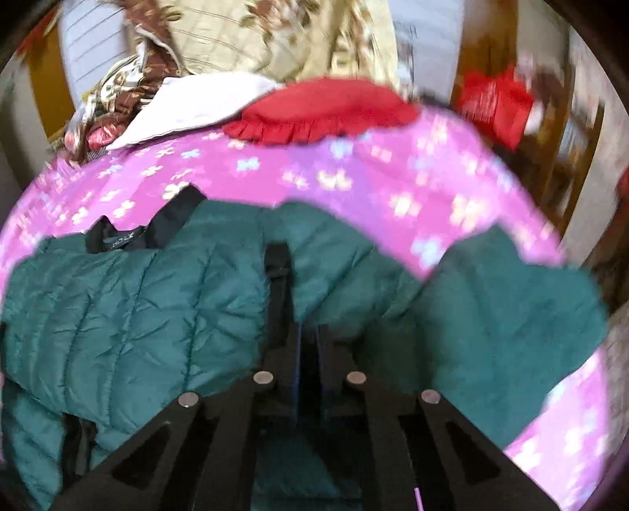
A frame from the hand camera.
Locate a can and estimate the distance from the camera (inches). Not found.
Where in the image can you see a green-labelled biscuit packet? No green-labelled biscuit packet visible.
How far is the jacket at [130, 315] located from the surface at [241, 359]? 3.4 in.
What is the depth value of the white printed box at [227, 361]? Not in frame.
